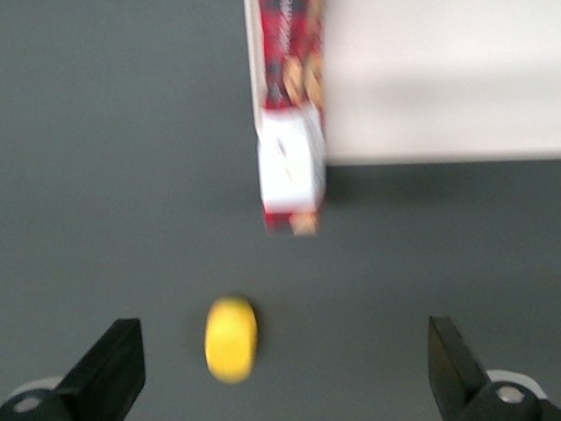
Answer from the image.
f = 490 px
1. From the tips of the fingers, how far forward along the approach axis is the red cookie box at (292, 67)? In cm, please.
23 centimeters
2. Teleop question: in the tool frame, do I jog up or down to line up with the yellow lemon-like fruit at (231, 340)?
down
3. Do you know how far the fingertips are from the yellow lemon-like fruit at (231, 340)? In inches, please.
14 inches
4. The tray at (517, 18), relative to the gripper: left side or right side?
right
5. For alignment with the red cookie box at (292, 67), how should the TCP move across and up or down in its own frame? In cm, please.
left by 1 centimeter, up by 9 centimeters
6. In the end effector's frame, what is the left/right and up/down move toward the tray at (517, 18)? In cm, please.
right by 18 centimeters and up by 13 centimeters
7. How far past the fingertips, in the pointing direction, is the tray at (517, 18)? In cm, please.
28 centimeters
